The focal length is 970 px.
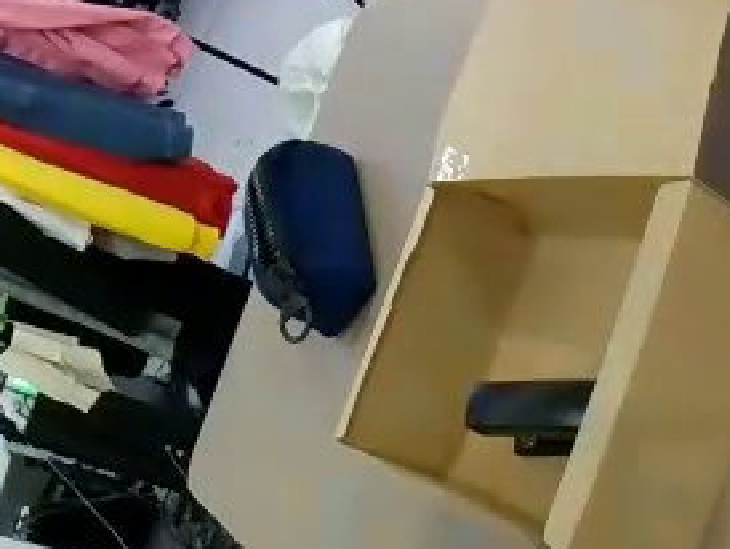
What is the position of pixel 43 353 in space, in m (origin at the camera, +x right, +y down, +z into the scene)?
(-0.684, 0.160, 1.980)

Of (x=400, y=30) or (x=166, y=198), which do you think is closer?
(x=400, y=30)

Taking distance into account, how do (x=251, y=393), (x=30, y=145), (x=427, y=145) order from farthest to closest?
(x=30, y=145)
(x=251, y=393)
(x=427, y=145)

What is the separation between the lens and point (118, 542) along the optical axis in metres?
3.28

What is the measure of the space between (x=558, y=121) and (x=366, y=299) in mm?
339

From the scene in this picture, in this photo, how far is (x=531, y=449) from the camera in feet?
1.88

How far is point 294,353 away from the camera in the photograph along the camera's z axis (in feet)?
3.04

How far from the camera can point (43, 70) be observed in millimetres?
2018

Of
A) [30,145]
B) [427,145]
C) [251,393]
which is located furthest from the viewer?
[30,145]

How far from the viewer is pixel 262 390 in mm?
959

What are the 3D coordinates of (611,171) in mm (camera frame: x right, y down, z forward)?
(123, -53, 473)

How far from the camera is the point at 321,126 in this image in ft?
3.54

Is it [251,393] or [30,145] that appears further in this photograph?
[30,145]

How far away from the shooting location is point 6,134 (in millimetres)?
1873

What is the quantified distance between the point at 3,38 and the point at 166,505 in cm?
200.8

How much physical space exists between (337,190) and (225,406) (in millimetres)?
281

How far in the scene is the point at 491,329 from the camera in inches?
25.71

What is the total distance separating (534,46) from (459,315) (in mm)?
182

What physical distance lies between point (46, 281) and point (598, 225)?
5.167ft

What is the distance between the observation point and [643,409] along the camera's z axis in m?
0.42

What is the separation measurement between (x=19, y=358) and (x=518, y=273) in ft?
5.17

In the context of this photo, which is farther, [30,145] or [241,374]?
[30,145]

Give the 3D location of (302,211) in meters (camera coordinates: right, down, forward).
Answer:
(-0.055, -0.057, 0.870)
